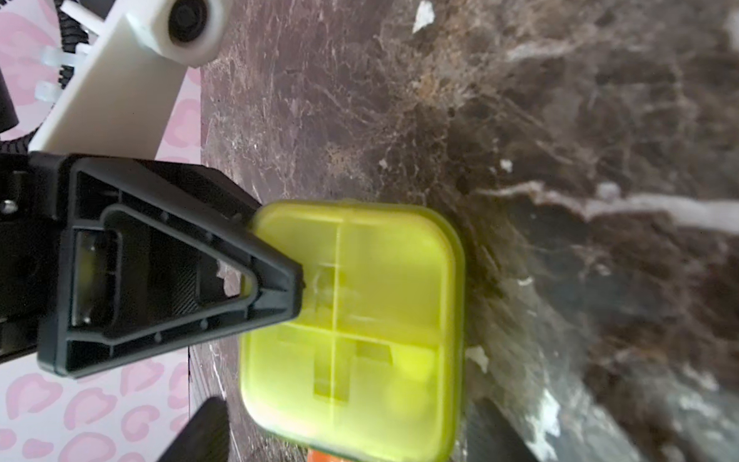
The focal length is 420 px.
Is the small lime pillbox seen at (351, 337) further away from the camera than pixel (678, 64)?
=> yes
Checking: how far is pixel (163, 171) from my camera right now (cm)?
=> 15.7 cm
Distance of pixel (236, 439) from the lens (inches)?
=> 16.8 in
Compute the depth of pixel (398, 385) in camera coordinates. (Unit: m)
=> 0.127 m
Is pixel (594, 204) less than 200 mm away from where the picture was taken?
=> yes
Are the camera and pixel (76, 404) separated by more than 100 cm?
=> no
